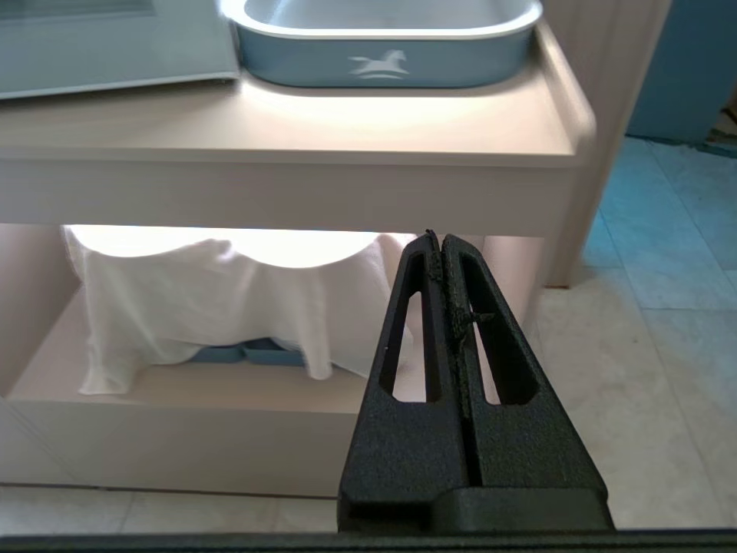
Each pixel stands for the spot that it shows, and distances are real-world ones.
est. distance the point at 187,103 to the point at 219,242:
25cm
nearer the camera, the point at 51,65 or the point at 597,180:
the point at 51,65
depth at the point at 187,103:
53cm
d_depth(the point at 671,82, the point at 219,242):
118cm
the point at 51,65 distance from the point at 141,42:
9cm
direct distance the point at 671,82–the point at 597,180:
107cm
distant one of the point at 141,42, the point at 662,416:
the point at 662,416
